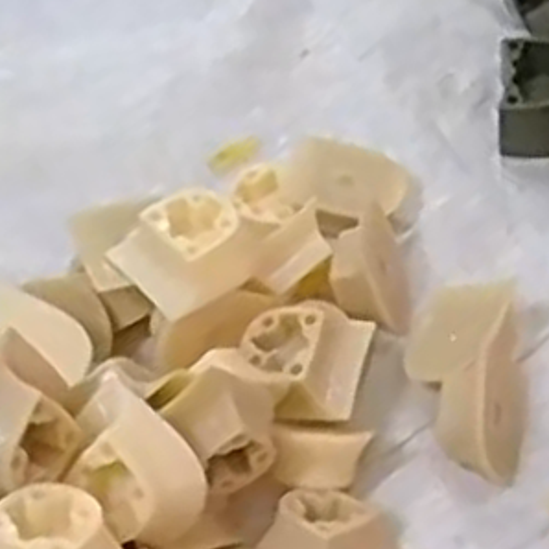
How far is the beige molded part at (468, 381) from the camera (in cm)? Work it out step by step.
Opposite edges: (471, 283), (492, 481)
Actual size ≈ 7.5 cm
Apparent size = √((492 − 471)² + (481 − 283)²) = 199 px
Focal length ≈ 1230 px
Distance = focal length × actual size ÷ apparent size = 1230 × 7.5 ÷ 199 = 46.4 cm
